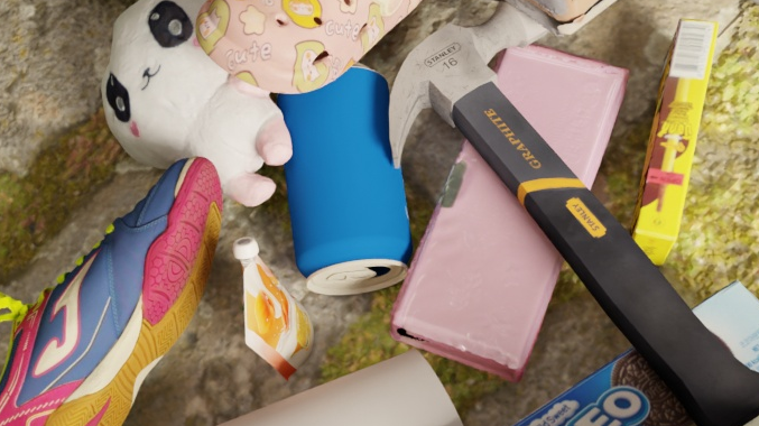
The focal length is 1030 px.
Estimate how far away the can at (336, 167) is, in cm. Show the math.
Edge pixels: (330, 83), (359, 294)
Real size ≈ 14.6 cm
Size in pixels = √((359 − 330)² + (294 − 83)²) = 213 px
Depth = focal length × real size ÷ size in pixels = 1030 × 14.6 ÷ 213 = 70.6 cm
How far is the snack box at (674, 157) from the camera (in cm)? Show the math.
Edge pixels: (698, 20), (652, 262)
Real size ≈ 16.0 cm
Size in pixels = √((698 − 652)² + (262 − 20)²) = 246 px
Depth = focal length × real size ÷ size in pixels = 1030 × 16.0 ÷ 246 = 67.0 cm
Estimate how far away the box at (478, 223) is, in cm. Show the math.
Edge pixels: (566, 52), (450, 358)
Real size ≈ 21.5 cm
Size in pixels = √((566 − 450)² + (358 − 52)²) = 327 px
Depth = focal length × real size ÷ size in pixels = 1030 × 21.5 ÷ 327 = 67.7 cm
